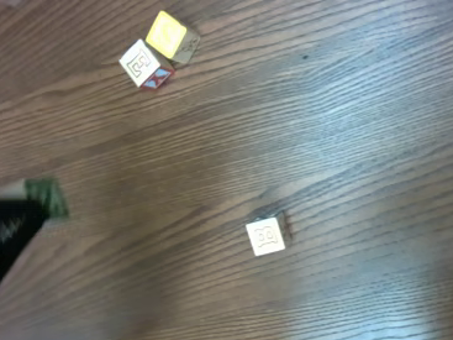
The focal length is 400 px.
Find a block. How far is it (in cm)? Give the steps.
Position in the image: (173, 38)
Edge pixels: (163, 53), (182, 24)
Size in the image = √((182 - 163)² + (53 - 24)²) = 35 px
Physical size ≈ 2.9 cm
Distance from the camera = focal length × physical size / size in the image = 400 × 2.9 / 35 = 33.1 cm
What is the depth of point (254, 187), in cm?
38.4
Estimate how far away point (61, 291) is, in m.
0.470
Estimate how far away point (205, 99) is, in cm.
37.8
